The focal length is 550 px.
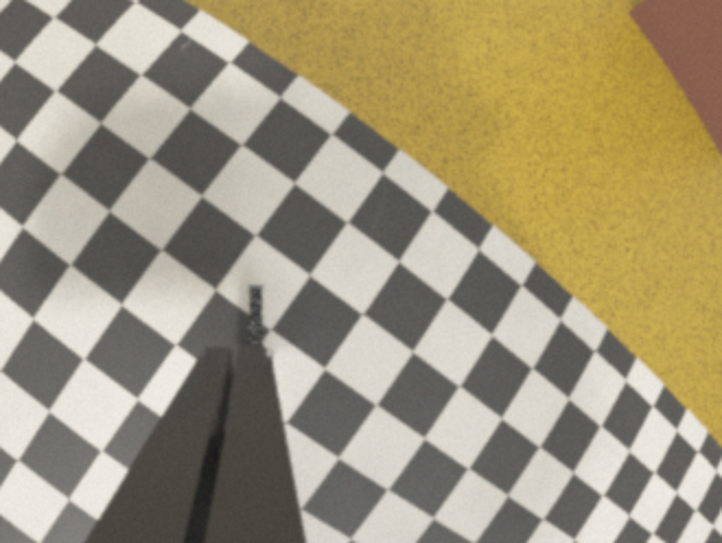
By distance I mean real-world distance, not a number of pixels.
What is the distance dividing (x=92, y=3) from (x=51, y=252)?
6.8cm

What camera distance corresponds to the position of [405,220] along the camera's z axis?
13.7cm

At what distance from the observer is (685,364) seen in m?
1.004

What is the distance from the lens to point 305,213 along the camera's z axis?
0.130 m

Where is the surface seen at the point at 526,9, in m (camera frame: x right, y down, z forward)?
(0.337, -0.511, 0.966)

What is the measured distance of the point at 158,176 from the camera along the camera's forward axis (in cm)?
12.2

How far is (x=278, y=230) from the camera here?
129 millimetres

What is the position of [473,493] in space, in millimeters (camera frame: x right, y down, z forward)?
(31, 59, 137)

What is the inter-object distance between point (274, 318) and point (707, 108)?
4.163ft

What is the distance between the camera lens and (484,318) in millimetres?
140

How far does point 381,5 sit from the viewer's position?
2.909 ft

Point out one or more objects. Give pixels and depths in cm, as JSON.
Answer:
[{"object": "bolt", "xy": [257, 316], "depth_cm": 12.1}]

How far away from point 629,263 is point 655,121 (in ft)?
1.066

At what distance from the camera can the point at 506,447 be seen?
0.140m
